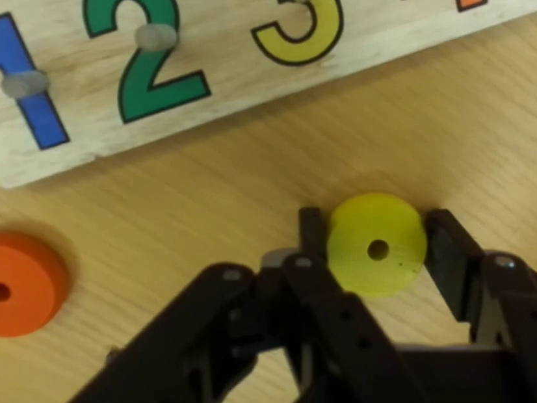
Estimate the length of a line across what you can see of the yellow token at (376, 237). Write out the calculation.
Actual size: about 3.5 cm
Edge pixels: (376, 193), (376, 296)
Size in the image = 296 - 193 = 103 px
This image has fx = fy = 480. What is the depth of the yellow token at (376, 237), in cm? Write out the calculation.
Depth = focal length * actual size / size in the image = 480 * 3.5 / 103 = 16.3 cm
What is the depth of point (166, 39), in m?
0.128
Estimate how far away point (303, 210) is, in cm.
16.1
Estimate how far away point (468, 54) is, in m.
0.156
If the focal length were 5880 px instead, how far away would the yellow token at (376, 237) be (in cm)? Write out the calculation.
Depth = focal length * actual size / size in the image = 5880 * 3.5 / 103 = 199.8 cm
